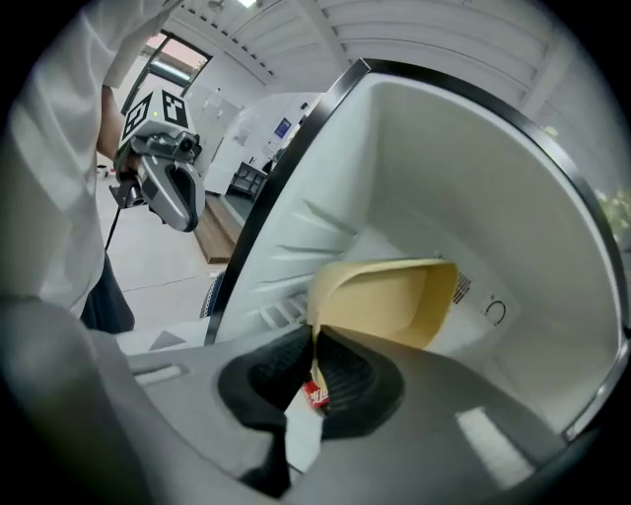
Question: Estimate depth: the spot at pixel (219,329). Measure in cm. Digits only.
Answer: 14.4

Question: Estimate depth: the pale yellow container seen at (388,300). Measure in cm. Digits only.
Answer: 15.7

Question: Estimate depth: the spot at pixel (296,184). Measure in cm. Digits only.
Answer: 9.4

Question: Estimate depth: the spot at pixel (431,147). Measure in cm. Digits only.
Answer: 9.4

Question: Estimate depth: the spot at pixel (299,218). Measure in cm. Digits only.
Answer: 11.8

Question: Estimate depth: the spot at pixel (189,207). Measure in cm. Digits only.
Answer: 13.7

